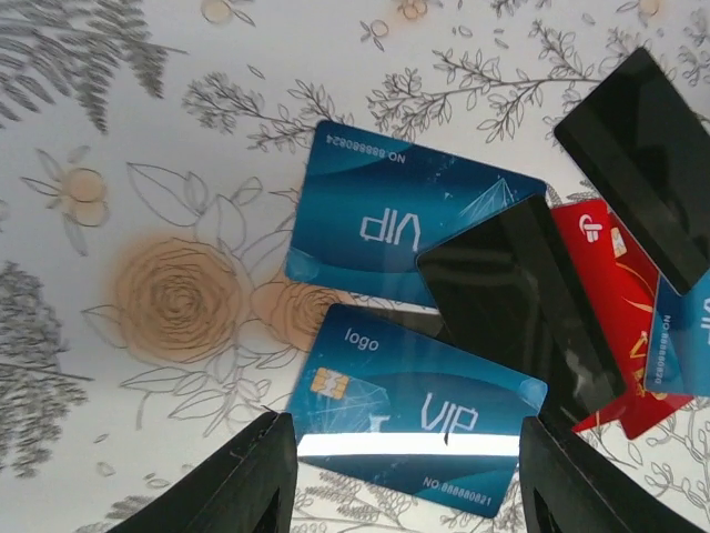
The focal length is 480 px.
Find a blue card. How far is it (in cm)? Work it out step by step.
Position in the image: (407, 410)
Edge pixels: (382, 486), (440, 342)
Apparent size = √((440 − 382)² + (486 − 342)²) = 155 px
True size ≈ 5.4 cm
Distance = focal length × true size ÷ apparent size = 480 × 5.4 ÷ 155 = 16.7 cm
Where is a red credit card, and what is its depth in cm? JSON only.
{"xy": [652, 405], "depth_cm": 19.0}
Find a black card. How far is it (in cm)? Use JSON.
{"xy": [632, 136], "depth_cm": 18.4}
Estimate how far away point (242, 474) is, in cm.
6.8
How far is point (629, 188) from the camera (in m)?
0.18
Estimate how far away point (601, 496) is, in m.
0.06
